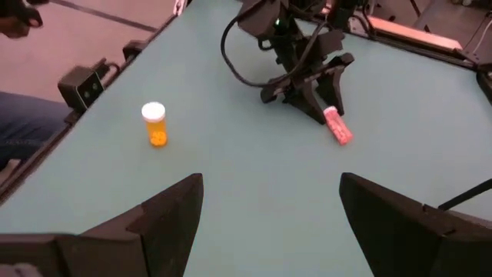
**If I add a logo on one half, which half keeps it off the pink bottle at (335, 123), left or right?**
left

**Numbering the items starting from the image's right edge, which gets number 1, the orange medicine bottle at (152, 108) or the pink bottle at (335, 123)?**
the pink bottle

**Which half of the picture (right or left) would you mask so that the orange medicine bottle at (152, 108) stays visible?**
right

